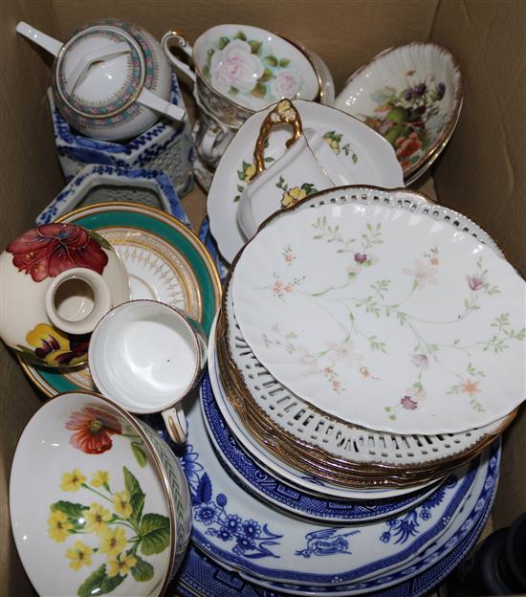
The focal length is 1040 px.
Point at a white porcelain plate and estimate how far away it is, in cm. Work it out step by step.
Location: (331, 127)
Opposite edges: (208, 196), (379, 135)
Size in the image = √((379 − 208)² + (196 − 135)²) = 182 px
Actual size ≈ 15.0 cm
Depth = focal length × actual size ÷ size in the image = 1040 × 15.0 ÷ 182 = 85.7 cm
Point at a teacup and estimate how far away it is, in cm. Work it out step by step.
Location: (240, 77)
Opposite edges: (194, 91), (309, 58)
Size in the image = √((309 − 194)² + (91 − 58)²) = 120 px
Actual size ≈ 10.6 cm
Depth = focal length × actual size ÷ size in the image = 1040 × 10.6 ÷ 120 = 91.9 cm
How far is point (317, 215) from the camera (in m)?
0.750
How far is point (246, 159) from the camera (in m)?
0.867
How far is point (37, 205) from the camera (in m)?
0.889
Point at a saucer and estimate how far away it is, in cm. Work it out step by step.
Location: (147, 270)
Opposite edges: (46, 392), (184, 226)
Size in the image = √((184 − 46)² + (392 − 226)²) = 216 px
Actual size ≈ 18.2 cm
Depth = focal length × actual size ÷ size in the image = 1040 × 18.2 ÷ 216 = 87.6 cm
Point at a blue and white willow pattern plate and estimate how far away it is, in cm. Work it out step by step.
Location: (295, 537)
Opposite edges: (195, 511), (433, 540)
Size in the image = √((433 − 195)² + (540 − 511)²) = 240 px
Actual size ≈ 18.3 cm
Depth = focal length × actual size ÷ size in the image = 1040 × 18.3 ÷ 240 = 79.3 cm
